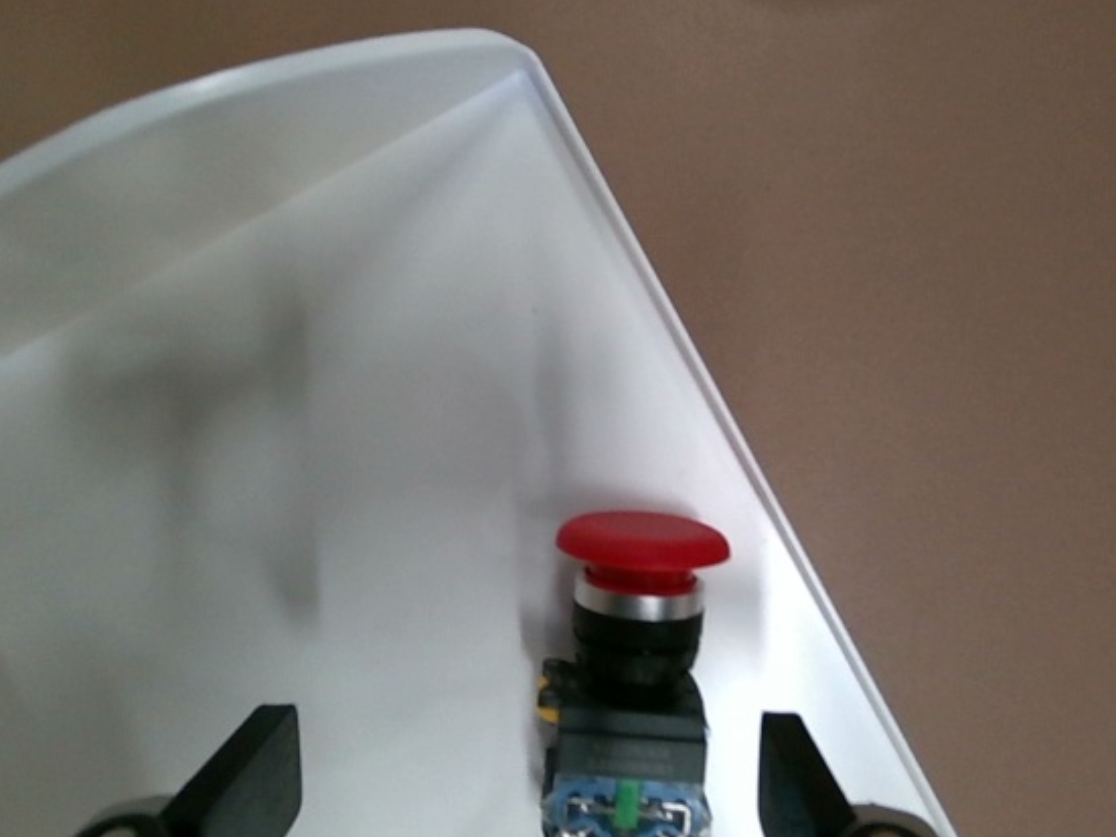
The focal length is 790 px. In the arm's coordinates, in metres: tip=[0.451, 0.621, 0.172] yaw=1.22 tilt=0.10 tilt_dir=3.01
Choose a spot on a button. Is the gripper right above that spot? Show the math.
Button: pixel (632, 708)
Where the gripper would land: (539, 719)
Error right in the image: about 0.020 m
Error up in the image: about 0.003 m
Image right, in the arm's axes = (cos(yaw), sin(yaw)) = (cos(1.22), sin(1.22)) = (0.344, 0.939)
Image up, in the arm's axes = (-sin(yaw), cos(yaw)) = (-0.939, 0.344)
Move = error right * image right + error up * image up = 0.020 * (0.344, 0.939) + 0.003 * (-0.939, 0.344) = (0.004, 0.020) m
Goal = tip + move = (0.451, 0.621) + (0.004, 0.020) = (0.455, 0.641) m
Length of the move = sqrt(0.004^2 + 0.020^2) = 0.02040 m
Lined up (within 0.02 m)? 0.02040 >= 0.02, so no
